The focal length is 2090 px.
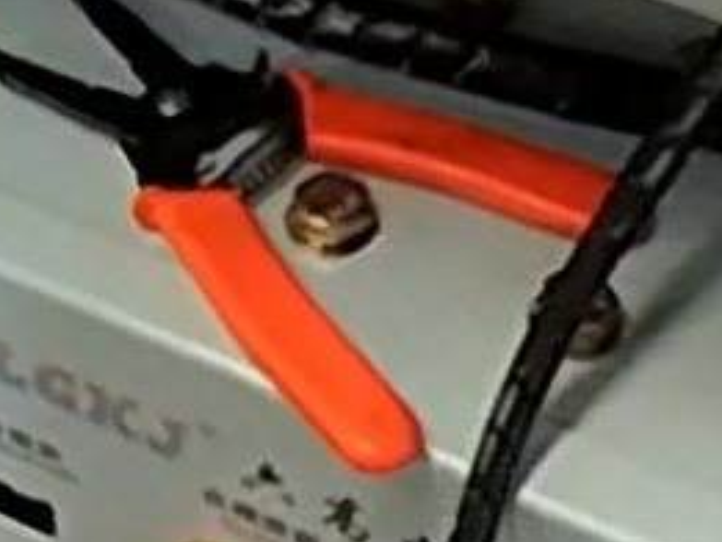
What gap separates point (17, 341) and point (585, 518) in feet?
0.445

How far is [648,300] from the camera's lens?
47.2 centimetres

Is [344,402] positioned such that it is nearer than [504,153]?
Yes

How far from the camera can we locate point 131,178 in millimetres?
475

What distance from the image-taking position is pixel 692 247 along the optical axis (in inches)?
19.09

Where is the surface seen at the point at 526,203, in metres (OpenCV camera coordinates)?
(0.038, -0.016, 0.480)

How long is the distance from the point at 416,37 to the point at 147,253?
88 mm

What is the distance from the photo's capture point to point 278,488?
0.473 meters

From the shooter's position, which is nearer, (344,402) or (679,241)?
(344,402)

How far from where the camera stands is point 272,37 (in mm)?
502

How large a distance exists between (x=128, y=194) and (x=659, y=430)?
0.423 feet

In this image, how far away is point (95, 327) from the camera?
18.07 inches

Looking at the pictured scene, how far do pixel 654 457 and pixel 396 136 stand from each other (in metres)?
0.097

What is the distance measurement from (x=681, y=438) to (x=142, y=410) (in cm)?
12.0

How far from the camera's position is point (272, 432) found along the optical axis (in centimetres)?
46.1

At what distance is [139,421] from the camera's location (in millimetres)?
477

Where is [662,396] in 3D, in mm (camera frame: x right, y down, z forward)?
(65, 27, 455)

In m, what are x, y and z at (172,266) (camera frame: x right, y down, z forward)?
(-0.042, -0.001, 0.463)

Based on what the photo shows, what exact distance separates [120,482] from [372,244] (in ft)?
0.283

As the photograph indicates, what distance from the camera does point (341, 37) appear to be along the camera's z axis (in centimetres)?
50.3
